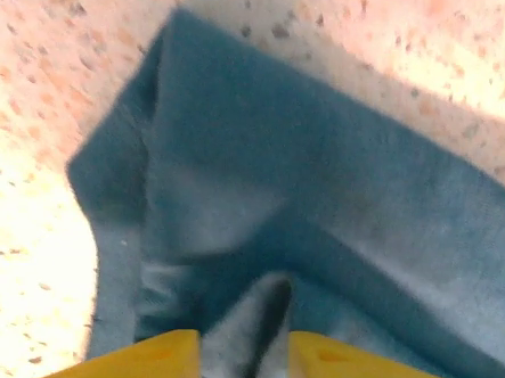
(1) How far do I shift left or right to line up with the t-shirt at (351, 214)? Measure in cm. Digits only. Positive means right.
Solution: +2.6
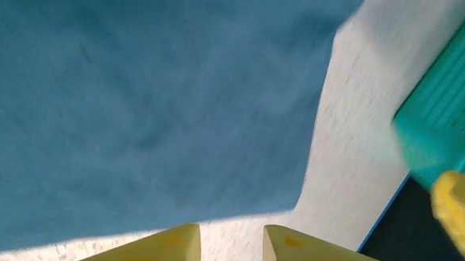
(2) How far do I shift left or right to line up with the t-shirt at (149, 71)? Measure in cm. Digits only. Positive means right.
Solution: -4.3
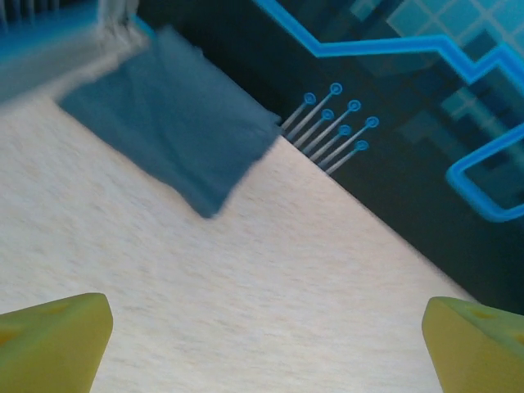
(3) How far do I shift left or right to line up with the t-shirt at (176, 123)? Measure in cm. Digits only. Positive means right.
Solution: -11.6
